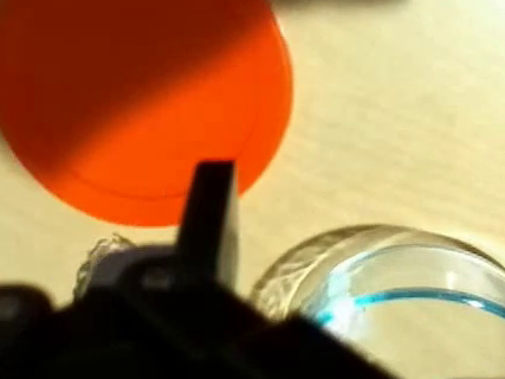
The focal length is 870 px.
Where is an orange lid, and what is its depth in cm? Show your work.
Pixel: (138, 83)
Edge pixels: (4, 136), (270, 8)
Size in pixels = sqrt((270 - 4)^2 + (136 - 8)^2) = 295 px
Actual size ≈ 14.9 cm
Distance = focal length * actual size / size in pixels = 870 * 14.9 / 295 = 43.9 cm
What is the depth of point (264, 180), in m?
0.452
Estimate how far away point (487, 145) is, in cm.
43.8
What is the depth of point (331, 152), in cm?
44.5
